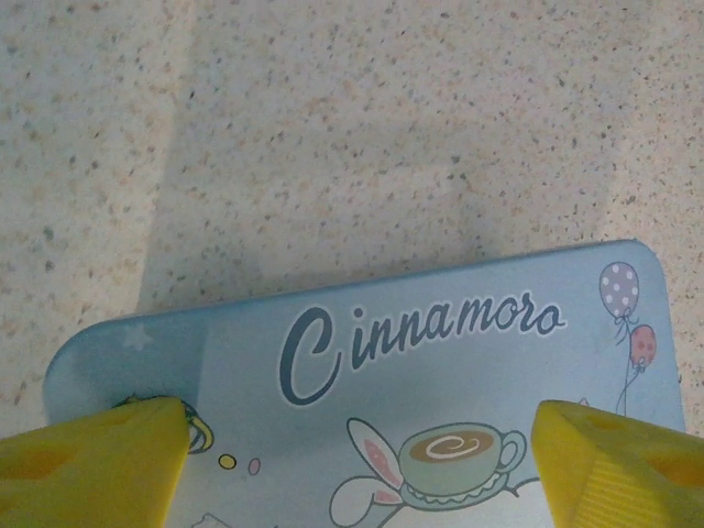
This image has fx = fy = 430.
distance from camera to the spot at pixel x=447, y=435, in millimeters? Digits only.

112

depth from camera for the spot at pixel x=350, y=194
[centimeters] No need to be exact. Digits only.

19

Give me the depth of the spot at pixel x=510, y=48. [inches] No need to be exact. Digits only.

8

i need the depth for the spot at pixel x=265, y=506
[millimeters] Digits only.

98

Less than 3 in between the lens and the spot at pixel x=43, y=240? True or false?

false

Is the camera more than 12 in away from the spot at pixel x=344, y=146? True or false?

false

